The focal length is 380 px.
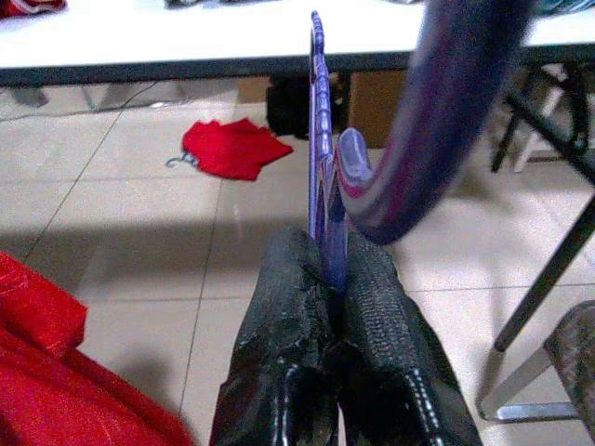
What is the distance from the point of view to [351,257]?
0.242ft

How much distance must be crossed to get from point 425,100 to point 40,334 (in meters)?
0.45

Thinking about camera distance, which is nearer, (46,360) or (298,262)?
(298,262)

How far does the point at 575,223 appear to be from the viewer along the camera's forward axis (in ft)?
2.11

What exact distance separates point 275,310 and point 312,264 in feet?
0.04

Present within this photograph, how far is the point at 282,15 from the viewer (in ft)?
1.38

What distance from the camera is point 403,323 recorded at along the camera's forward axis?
0.200ft

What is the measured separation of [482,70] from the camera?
0.138ft

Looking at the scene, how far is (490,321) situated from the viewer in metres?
0.94

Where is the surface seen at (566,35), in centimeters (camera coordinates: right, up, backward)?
(25.8, 17.6, -36.1)

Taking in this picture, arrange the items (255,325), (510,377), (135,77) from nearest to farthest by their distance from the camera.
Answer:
(255,325), (135,77), (510,377)

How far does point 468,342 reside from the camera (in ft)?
2.96

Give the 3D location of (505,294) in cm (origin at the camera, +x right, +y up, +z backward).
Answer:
(55.5, -20.1, -100.1)

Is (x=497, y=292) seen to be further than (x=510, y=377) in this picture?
Yes

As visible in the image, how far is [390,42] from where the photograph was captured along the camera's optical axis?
0.35m

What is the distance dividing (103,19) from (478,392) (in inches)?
37.38

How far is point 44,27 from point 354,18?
34.3cm

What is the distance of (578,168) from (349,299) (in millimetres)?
732

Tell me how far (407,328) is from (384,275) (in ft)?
0.04

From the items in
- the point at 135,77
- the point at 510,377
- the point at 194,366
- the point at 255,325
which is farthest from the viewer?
the point at 194,366

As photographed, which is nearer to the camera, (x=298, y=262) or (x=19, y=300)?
(x=298, y=262)

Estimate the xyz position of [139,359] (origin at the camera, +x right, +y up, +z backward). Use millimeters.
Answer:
(-371, -331, -884)

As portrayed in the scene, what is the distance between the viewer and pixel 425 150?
0.05m
